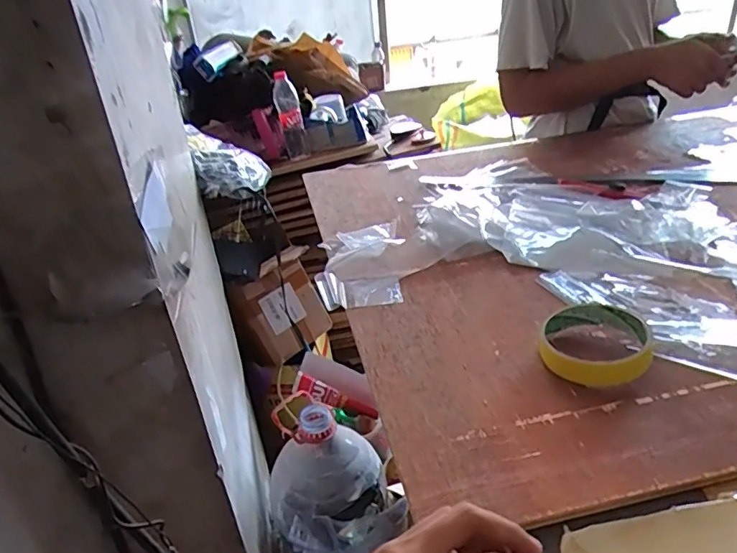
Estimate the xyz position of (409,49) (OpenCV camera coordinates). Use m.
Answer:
(0.199, -1.093, 2.618)

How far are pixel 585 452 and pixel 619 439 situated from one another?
0.03 metres

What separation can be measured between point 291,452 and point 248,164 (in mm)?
604

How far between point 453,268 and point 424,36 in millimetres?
2336

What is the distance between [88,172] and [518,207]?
1.756ft

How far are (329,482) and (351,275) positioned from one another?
60.3 centimetres

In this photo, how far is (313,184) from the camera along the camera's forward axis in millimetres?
913

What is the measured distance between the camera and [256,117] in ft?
4.52

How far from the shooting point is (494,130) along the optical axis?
7.812ft

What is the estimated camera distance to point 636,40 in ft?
3.33

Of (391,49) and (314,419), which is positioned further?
(391,49)

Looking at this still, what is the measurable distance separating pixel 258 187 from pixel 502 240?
2.210 ft

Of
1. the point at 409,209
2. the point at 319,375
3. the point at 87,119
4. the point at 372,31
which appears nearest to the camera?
the point at 87,119

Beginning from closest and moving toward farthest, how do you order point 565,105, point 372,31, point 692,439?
1. point 692,439
2. point 565,105
3. point 372,31

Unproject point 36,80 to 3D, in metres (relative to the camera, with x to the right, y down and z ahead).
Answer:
(-0.358, -0.212, 0.586)

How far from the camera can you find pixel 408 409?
41.3 centimetres

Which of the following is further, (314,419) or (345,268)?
(314,419)

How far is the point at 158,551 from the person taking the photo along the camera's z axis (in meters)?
0.72

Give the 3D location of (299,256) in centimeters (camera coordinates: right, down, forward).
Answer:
(-17.2, -4.9, 134.9)

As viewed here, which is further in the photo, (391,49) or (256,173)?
(391,49)

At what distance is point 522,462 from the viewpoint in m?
0.36

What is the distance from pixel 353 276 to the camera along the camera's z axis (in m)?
0.61

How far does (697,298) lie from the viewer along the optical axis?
507 millimetres
